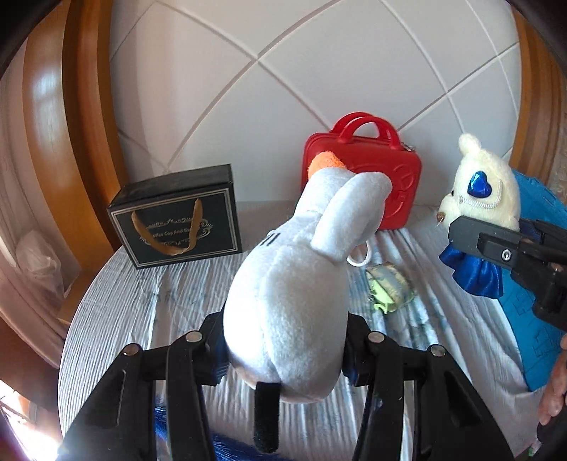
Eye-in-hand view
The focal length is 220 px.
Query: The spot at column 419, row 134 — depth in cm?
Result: 52.9
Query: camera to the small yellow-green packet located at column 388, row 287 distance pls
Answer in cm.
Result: 34.9
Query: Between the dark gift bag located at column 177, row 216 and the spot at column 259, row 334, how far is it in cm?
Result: 39.3
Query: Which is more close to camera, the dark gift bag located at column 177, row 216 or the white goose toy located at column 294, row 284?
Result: white goose toy
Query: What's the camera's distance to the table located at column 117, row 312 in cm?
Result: 34.9
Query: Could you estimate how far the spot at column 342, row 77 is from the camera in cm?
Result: 44.2
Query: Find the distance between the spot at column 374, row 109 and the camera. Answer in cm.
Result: 49.6
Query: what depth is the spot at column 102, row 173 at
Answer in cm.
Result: 46.0
